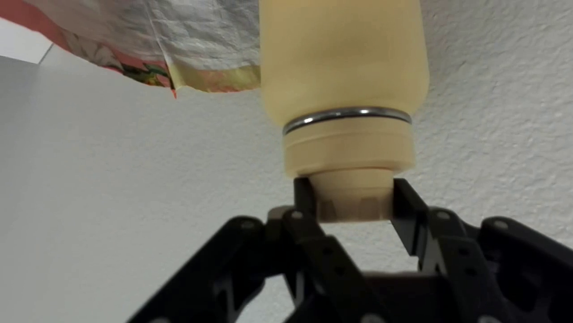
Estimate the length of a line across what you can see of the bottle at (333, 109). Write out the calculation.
Real size ≈ 7.3 cm
Endpoints: (267, 111), (417, 108)
Apparent size = √((417 − 267)² + (111 − 108)²) = 150 px
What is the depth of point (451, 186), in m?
0.256
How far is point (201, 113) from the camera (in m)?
0.426
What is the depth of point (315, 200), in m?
0.154
